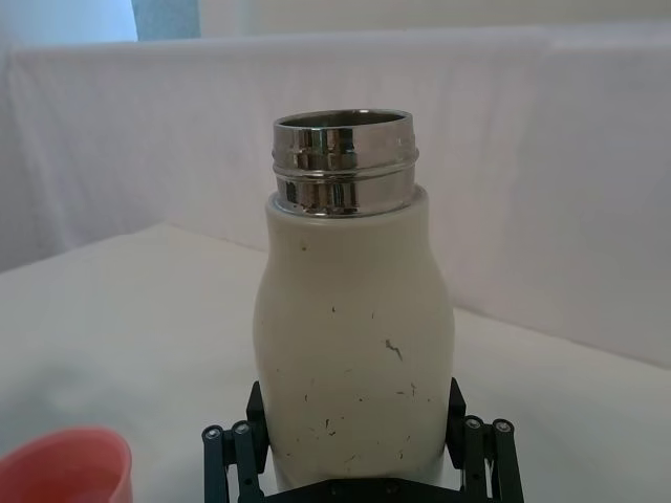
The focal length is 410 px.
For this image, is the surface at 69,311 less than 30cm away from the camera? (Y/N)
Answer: N
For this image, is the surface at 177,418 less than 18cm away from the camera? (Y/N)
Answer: N
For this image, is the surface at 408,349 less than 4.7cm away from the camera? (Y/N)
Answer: N
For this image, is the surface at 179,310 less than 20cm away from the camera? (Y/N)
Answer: N
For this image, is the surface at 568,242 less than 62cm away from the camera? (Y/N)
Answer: Y
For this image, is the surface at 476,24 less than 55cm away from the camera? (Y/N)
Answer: Y
